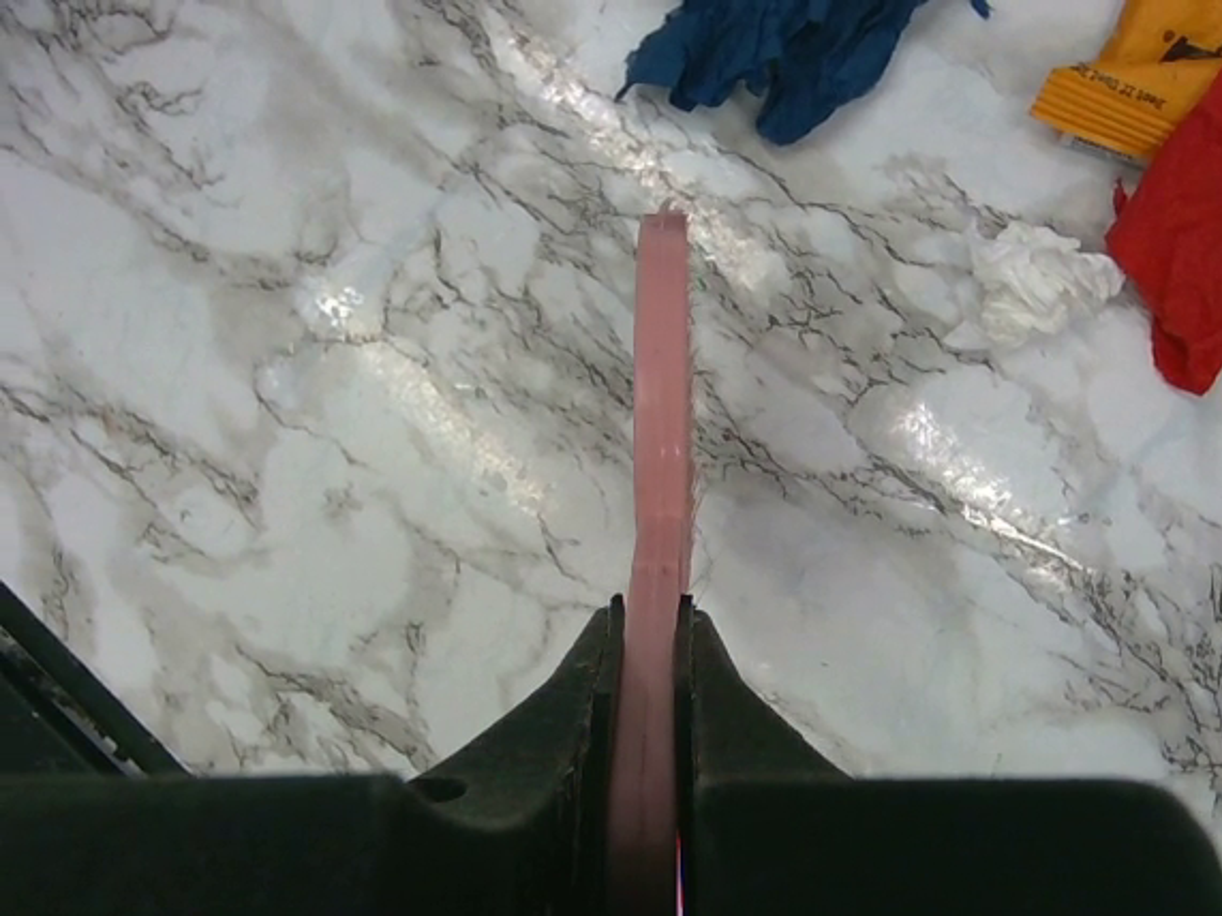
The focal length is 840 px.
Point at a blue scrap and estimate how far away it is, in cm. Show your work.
Pixel: (810, 54)
Edge pixels: (628, 72), (880, 72)
Size in the image = 880 − 628 = 252 px
Actual size ≈ 8.3 cm
Distance = focal length × actual size / size in the image = 840 × 8.3 / 252 = 27.7 cm
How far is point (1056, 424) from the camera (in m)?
0.29
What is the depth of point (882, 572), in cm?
30.9
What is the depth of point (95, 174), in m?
0.33
